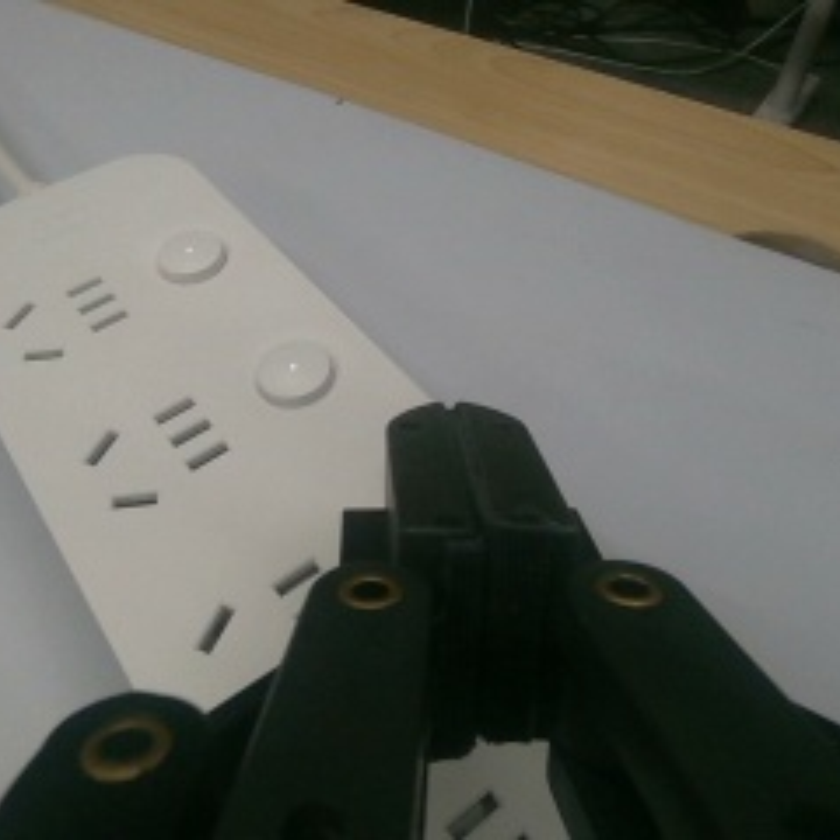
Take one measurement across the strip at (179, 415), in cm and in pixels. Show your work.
Actual span ≈ 6.6 cm
Endpoints: (32, 493), (355, 324)
Span in the image = √((355 - 32)² + (493 - 324)²) = 365 px
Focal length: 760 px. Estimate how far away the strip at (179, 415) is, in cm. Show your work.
Distance = focal length × actual span / span in the image = 760 × 6.6 / 365 = 13.7 cm
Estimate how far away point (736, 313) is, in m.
0.192
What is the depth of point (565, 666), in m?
0.071
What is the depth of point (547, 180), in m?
0.228
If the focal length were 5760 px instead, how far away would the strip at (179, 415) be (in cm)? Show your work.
Distance = focal length × actual span / span in the image = 5760 × 6.6 / 365 = 104.2 cm
